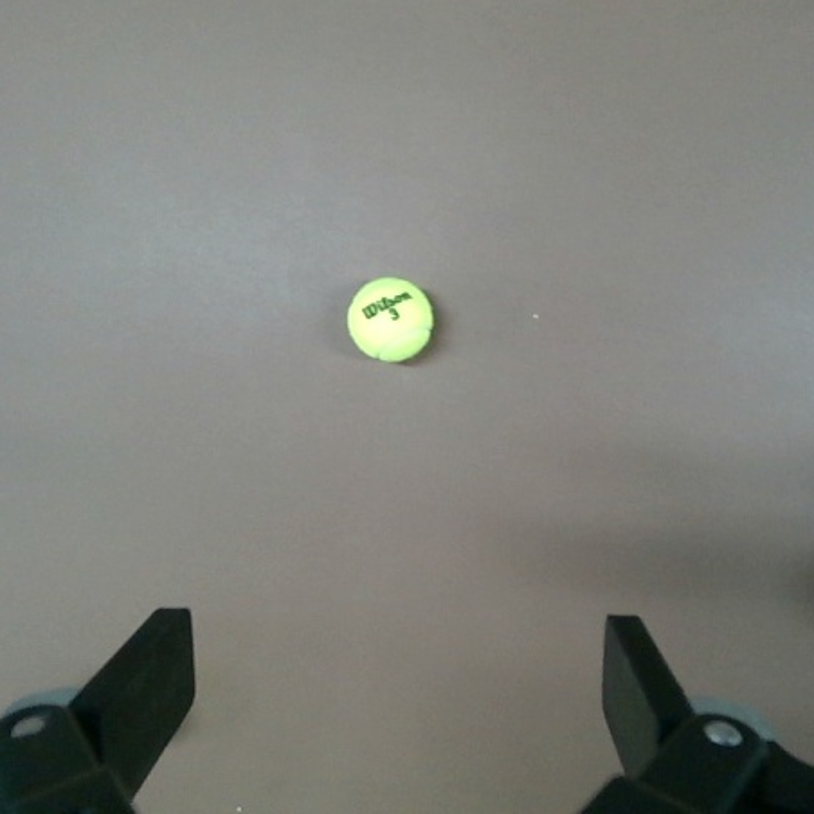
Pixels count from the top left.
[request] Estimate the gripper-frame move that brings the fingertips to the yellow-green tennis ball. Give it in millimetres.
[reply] 31 millimetres to the left, 87 millimetres up and 396 millimetres forward
